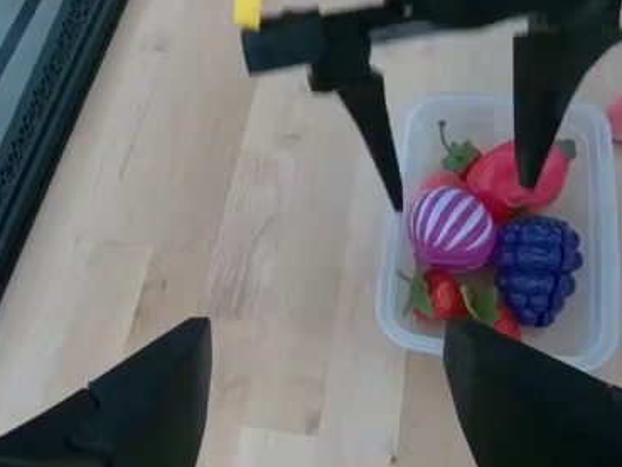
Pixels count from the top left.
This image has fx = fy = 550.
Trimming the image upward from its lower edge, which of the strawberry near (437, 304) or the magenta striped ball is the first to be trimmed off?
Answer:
the strawberry
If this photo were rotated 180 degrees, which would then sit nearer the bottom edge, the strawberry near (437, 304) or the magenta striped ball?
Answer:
the magenta striped ball
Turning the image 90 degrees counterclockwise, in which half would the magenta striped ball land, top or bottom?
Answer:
top
